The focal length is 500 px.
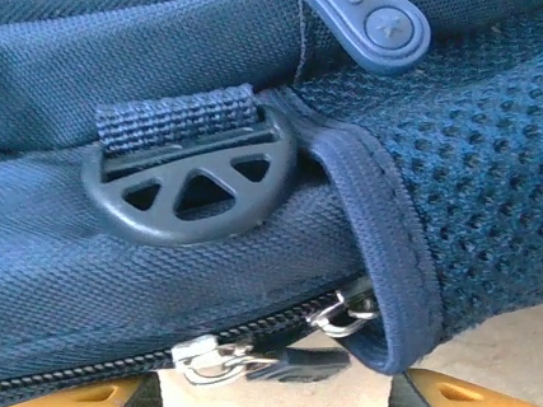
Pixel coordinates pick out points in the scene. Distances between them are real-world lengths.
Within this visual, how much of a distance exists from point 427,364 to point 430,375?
0.14m

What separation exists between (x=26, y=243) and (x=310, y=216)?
4.3cm

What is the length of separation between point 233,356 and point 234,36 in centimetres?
5.6

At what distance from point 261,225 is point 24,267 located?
0.113 ft

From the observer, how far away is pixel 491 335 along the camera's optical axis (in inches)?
8.24

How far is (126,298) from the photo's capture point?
0.07m

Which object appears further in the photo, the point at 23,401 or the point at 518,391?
the point at 518,391

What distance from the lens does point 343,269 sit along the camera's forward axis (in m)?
0.08

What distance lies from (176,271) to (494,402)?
0.05 metres

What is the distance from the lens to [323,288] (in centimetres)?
8.3

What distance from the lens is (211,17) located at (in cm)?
8.9

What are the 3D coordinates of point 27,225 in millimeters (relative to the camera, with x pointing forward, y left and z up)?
(76, 37, -3)

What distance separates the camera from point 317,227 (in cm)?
7.8

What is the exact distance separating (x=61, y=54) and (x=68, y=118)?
0.035 ft

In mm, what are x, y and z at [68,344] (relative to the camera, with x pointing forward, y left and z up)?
(74, 30, -21)

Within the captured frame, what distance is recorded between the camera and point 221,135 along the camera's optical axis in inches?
3.17

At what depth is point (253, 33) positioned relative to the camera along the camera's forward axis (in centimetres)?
9.1

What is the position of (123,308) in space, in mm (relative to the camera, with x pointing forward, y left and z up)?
(74, 22, -15)

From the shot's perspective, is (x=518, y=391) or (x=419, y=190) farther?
(x=518, y=391)

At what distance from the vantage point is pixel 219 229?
0.07m
